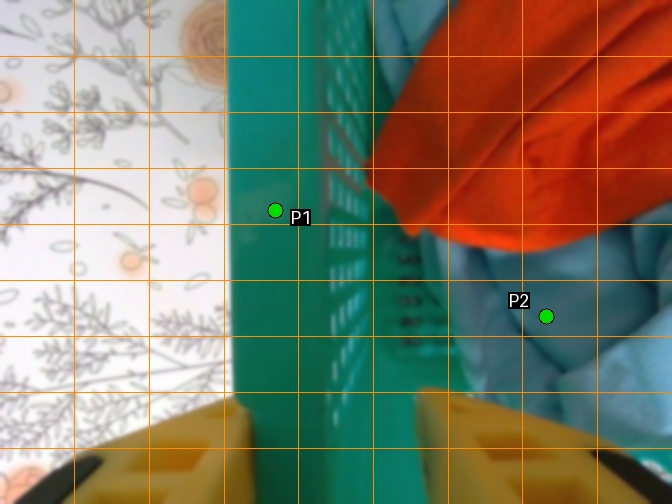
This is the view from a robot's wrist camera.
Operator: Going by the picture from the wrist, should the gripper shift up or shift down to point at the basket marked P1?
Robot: It's up.
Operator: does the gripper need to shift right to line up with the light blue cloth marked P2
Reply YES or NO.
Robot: YES
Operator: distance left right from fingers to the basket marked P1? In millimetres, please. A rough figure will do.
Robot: My estimate is 13 millimetres left.
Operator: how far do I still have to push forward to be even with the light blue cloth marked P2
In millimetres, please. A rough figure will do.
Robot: The light blue cloth marked P2: 45 millimetres.
